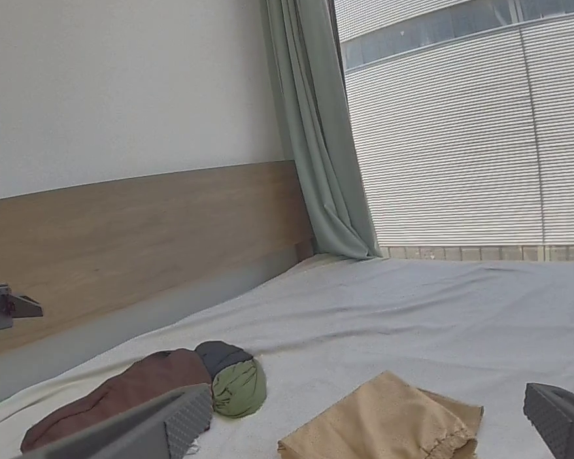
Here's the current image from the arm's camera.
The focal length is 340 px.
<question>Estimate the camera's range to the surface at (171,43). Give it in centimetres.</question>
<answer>125.1cm</answer>
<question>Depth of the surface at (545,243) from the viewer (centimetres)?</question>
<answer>105.4cm</answer>
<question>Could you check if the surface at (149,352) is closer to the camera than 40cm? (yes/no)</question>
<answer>no</answer>
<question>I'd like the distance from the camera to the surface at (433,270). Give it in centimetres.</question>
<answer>115.6cm</answer>
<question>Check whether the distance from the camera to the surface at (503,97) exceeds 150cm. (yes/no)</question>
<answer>no</answer>
